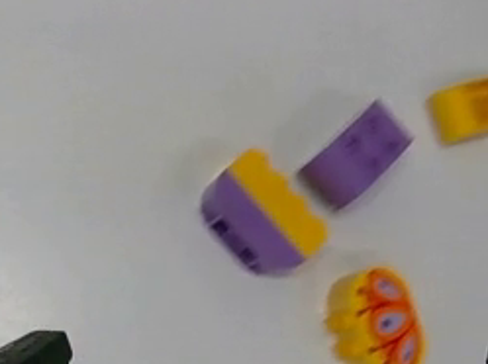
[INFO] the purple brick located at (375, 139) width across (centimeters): 3
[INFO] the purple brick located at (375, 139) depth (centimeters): 42
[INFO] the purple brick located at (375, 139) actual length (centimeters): 6
